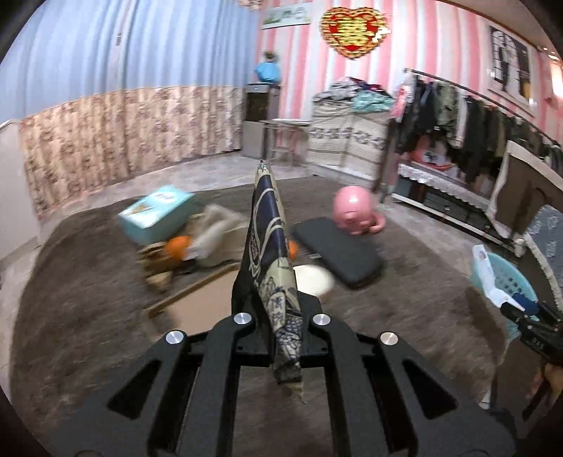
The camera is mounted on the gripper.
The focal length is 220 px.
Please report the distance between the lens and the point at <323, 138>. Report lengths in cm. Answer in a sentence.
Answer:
In camera coordinates, the point at <323, 138> has a depth of 199.3cm.
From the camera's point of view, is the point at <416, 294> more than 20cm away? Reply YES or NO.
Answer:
YES.
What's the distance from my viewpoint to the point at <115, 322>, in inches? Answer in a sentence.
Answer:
Along the camera's viewing axis, the point at <115, 322> is 6.6in out.
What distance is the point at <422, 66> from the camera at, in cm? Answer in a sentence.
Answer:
The estimated depth of the point at <422, 66> from the camera is 145.2cm.
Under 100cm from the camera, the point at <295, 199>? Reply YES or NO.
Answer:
YES.
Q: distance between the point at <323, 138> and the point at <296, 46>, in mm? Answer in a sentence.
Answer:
The straight-line distance between the point at <323, 138> and the point at <296, 46> is 1446mm.
